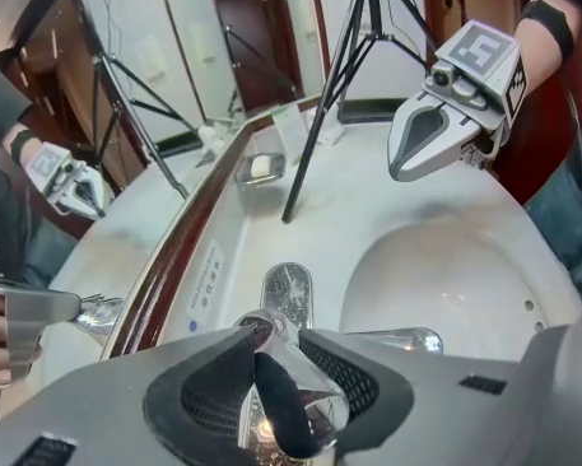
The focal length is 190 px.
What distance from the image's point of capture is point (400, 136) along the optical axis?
187 mm

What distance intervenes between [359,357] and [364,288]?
0.624 ft

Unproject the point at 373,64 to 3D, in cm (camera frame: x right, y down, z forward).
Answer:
(28.1, -54.6, 48.2)

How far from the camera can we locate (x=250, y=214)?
367 millimetres

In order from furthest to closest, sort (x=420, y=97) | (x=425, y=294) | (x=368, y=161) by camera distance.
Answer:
1. (x=368, y=161)
2. (x=425, y=294)
3. (x=420, y=97)

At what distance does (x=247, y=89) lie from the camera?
577 millimetres

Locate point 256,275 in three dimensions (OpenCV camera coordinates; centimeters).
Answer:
(-4.9, 6.2, 27.2)

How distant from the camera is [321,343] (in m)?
0.092

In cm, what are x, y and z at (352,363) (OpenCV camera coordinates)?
(2.7, 5.5, 7.2)

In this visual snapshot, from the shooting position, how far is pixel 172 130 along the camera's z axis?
0.636m

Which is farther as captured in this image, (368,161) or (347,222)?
(368,161)

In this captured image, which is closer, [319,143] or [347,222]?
[347,222]

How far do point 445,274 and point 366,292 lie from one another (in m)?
0.130

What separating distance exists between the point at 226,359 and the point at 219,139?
60.8cm

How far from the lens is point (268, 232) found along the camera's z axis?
0.331 meters

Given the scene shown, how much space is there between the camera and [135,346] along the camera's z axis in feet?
0.332

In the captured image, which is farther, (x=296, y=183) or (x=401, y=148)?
(x=296, y=183)

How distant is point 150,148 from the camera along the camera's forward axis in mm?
306

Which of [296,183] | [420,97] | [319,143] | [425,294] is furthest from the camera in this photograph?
[319,143]

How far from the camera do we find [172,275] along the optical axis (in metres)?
0.152

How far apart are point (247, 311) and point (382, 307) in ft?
0.572

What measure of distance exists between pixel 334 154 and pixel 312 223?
27.8 centimetres

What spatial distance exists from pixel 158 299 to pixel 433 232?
0.392 m
